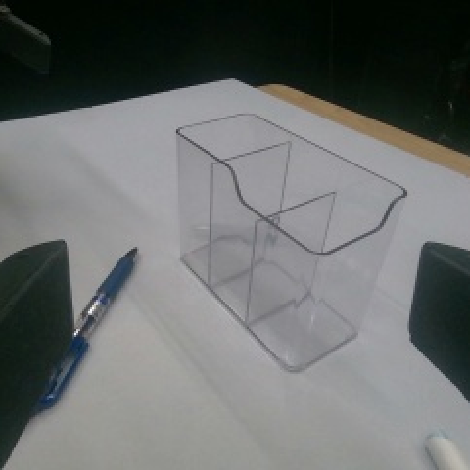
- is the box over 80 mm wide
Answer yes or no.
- yes
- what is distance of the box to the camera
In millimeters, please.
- Estimated at 231 mm.
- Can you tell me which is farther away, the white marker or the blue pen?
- The blue pen sits farther back.
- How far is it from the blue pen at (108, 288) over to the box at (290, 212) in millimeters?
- Looks like 128 mm.
